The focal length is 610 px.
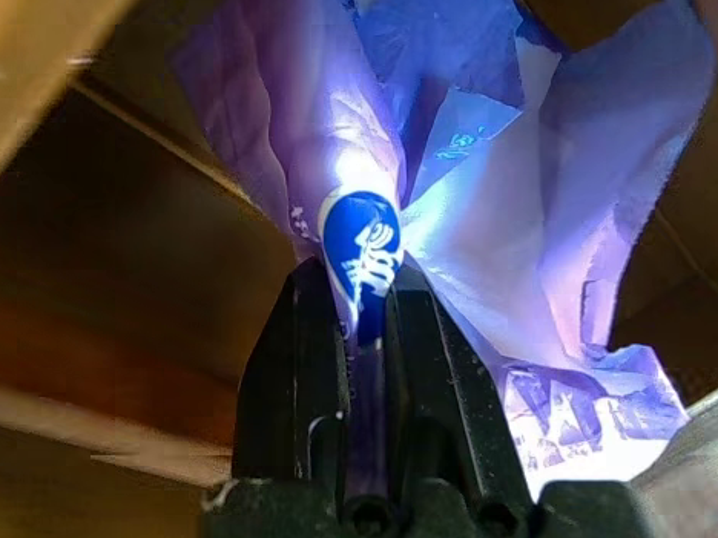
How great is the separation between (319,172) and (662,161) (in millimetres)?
84

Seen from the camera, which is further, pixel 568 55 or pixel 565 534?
pixel 568 55

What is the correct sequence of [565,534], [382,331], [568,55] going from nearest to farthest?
1. [565,534]
2. [382,331]
3. [568,55]

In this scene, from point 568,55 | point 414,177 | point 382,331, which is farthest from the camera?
point 568,55

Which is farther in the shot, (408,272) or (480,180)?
(480,180)

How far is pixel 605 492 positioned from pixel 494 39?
0.10 m

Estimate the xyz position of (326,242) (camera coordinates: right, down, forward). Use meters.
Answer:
(-0.005, -0.004, 0.086)

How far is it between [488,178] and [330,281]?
65 mm

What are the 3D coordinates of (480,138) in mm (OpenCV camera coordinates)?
(25, -27, 127)

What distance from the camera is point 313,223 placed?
9.0 centimetres

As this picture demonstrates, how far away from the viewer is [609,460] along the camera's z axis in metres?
0.12

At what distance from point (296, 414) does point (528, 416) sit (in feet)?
0.20

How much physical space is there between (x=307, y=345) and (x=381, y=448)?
0.02 meters

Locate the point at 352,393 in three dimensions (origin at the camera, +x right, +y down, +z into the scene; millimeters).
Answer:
(-1, 17, 84)

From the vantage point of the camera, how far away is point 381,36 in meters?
0.12

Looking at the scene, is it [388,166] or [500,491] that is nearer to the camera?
[500,491]

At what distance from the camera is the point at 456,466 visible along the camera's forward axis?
0.07m

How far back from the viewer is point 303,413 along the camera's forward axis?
0.07 meters

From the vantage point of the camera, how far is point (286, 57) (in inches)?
4.00

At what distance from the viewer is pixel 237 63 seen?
0.11 metres

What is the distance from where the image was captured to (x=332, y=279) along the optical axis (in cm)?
8.6

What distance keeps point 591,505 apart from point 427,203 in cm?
7.1

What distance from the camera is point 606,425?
4.81 inches
